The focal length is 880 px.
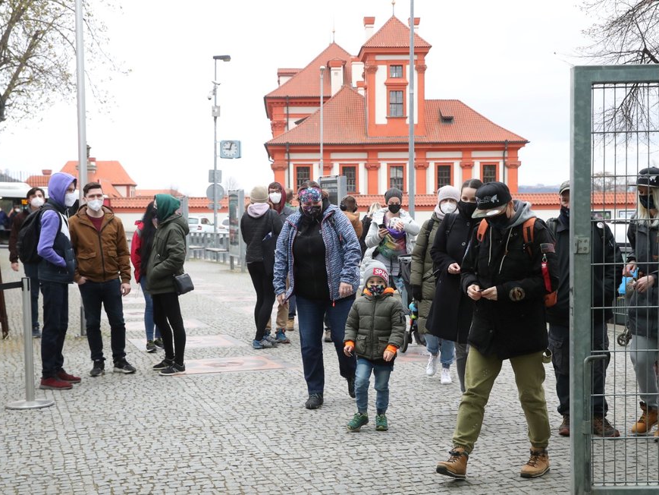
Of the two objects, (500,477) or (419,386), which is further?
(419,386)

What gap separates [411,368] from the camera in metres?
9.50

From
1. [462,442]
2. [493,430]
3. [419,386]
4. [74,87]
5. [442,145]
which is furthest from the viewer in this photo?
[442,145]

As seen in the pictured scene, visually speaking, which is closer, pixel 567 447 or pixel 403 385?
pixel 567 447

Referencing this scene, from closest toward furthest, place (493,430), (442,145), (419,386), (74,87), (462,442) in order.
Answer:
(462,442) < (493,430) < (419,386) < (74,87) < (442,145)

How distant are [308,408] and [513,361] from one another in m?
2.48

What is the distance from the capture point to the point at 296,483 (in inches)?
210

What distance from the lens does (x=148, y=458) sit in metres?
5.95

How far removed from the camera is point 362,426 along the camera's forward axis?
6.86m

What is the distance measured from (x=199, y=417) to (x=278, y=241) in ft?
5.51

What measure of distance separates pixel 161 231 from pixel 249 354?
89.1 inches

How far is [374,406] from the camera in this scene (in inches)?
297

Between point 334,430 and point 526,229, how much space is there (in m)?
2.37

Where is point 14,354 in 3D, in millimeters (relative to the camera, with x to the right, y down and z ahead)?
(-3870, 1310, 10900)

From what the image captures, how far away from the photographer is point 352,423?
21.8 feet

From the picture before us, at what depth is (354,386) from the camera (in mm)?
7509

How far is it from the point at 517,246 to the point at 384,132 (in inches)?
2241

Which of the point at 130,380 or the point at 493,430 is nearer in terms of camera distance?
the point at 493,430

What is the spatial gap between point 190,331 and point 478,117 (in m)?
53.8

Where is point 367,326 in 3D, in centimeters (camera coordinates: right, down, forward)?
(29, 61, 682)

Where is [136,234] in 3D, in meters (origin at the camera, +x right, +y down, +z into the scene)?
(-2.48, -0.16, 11.37)

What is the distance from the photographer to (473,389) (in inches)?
213

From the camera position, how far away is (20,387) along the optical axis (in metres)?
8.65
